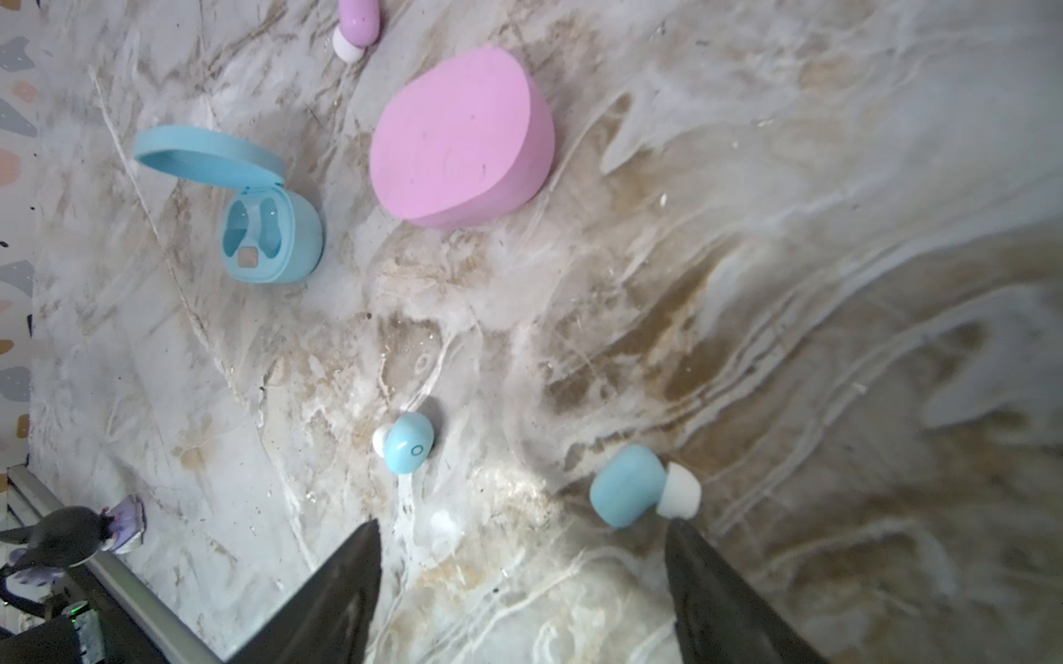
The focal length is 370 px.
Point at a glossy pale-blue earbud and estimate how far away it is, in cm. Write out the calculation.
Pixel: (404, 441)
Edges: (384, 458), (430, 424)
Size in pixels = √((430 − 384)² + (458 − 424)²) = 57 px
Physical size ≈ 2.0 cm
Distance = focal length × physical size / size in pixels = 370 × 2.0 / 57 = 13.0 cm
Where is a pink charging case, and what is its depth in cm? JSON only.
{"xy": [463, 139], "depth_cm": 10.3}
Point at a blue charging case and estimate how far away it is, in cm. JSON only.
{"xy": [271, 240], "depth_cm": 16.5}
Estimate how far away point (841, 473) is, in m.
0.09
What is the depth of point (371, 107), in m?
0.16
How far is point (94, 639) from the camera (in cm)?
26.4
